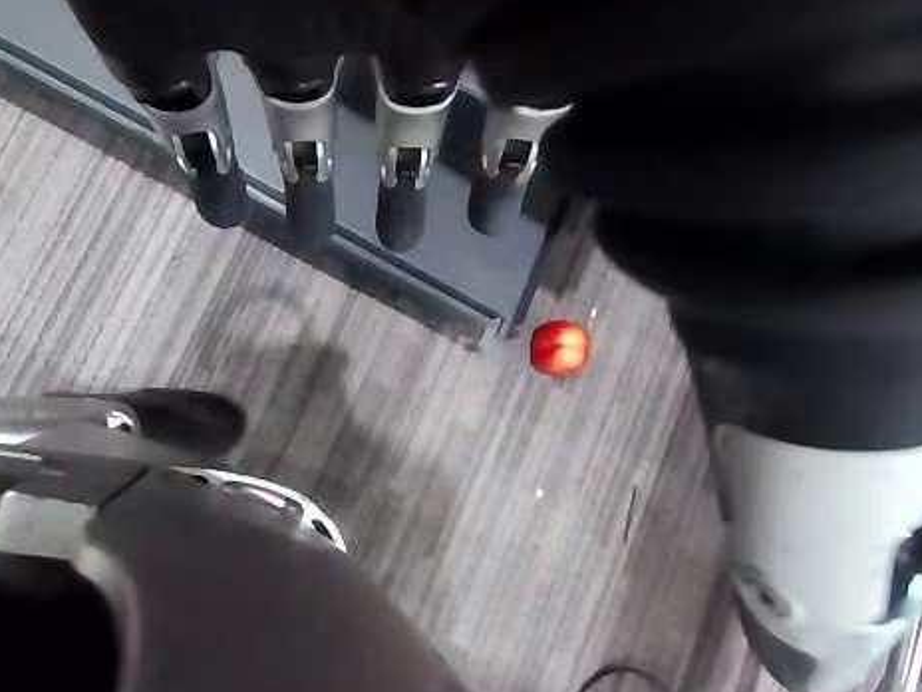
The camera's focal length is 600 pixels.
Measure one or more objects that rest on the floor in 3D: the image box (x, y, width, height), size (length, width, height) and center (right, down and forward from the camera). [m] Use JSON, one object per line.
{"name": "red ball", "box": [531, 320, 59, 58], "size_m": [0.056, 0.050, 0.051], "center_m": [0.103, 0.006, 0.706]}

